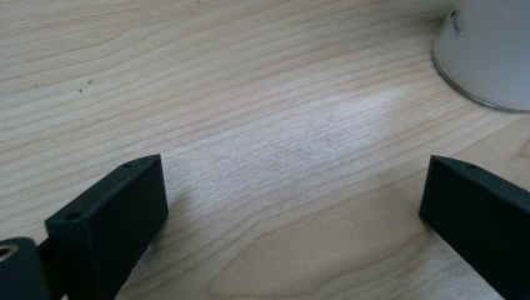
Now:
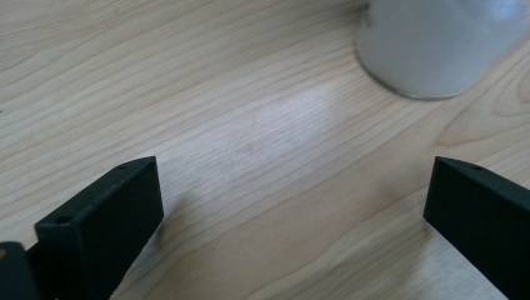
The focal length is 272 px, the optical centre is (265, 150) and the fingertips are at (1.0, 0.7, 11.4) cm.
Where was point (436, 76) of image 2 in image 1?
[516, 86]
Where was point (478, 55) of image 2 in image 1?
out of view
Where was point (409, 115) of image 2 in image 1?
[489, 124]
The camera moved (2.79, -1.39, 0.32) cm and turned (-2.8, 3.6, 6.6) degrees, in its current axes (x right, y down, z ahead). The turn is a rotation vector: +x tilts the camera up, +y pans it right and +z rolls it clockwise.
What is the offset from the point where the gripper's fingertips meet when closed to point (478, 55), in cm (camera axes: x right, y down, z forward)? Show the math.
In image 1: out of view, so can't triangulate
Estimated depth ≈ 12.2 cm
Right of the camera ≈ 9.7 cm
Down from the camera ≈ -4.3 cm
From the fingertips = (right, down, depth) - fingertips = (9.7, -4.3, 12.2) - (1.0, 0.7, 11.4) = (8.7, -5.0, 0.8) cm
Would closing now pinch that exact spot? no
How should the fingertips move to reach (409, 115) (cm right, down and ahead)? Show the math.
In image 1: (489, 124)
Lens distortion: small
Corrected for the turn = (489, 124) rotated by (2.8, -3.6, -6.6) degrees = (458, 88)
Disparity in x = 458 - 409 = 49 px
Pixels from centre = 458 - 265 = 193 px
Depth = (focal length × move right - pixels from centre × move ahead) / disparity = (272 × 2.79 - 193 × 0.32) / 49 = (758.88 - 61.76) / 49 = 697.12 / 49 = 14.2 cm
Right of the camera = (x - centre x) × depth / focal length = (409 - 265) × 14.2 / 272 = 7.5 cm
Down from the camera = (y - centre y) × depth / focal length = (115 - 150) × 14.2 / 272 = -1.8 cm
From the fingertips = (right, down, depth) - fingertips = (7.5, -1.8, 14.2) - (1.0, 0.7, 11.4) = (6.5, -2.5, 2.8) cm
Would closing now pinch that exact spot? no
